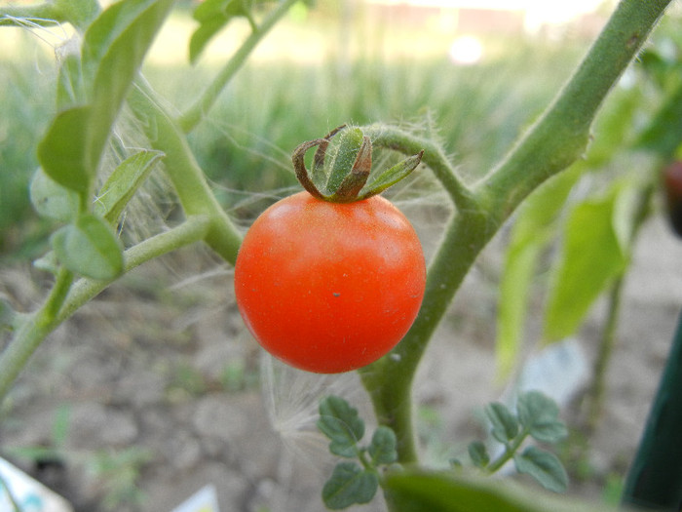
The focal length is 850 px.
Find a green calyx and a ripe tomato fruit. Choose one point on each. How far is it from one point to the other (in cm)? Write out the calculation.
Green calyx: at (346, 167), depth ≈ 11.3 cm
Ripe tomato fruit: at (330, 282), depth ≈ 10.9 cm
Difference across the image ≈ 1.5 cm
Depth difference = 11.3 - 10.9 = 0.4 cm
Total distance = sqrt(difference across the image^2 + depth difference^2) = sqrt(1.5^2 + 0.4^2) = 1.6 cm
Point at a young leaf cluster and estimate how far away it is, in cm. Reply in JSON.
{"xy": [351, 448], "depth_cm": 13.1}
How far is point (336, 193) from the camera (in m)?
0.114
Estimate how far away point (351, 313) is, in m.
0.110
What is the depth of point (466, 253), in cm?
13.7
